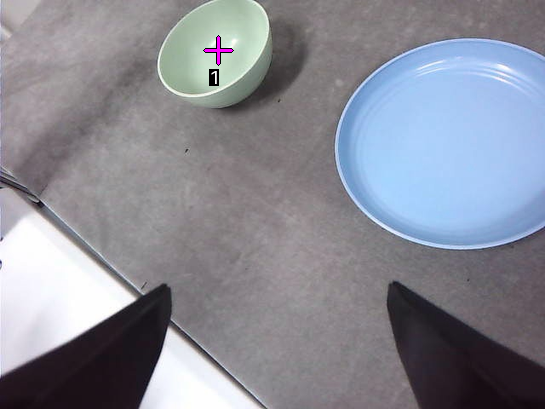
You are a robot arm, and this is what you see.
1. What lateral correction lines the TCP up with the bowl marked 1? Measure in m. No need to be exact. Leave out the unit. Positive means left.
0.08
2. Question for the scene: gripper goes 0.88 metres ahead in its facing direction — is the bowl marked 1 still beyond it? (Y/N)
N
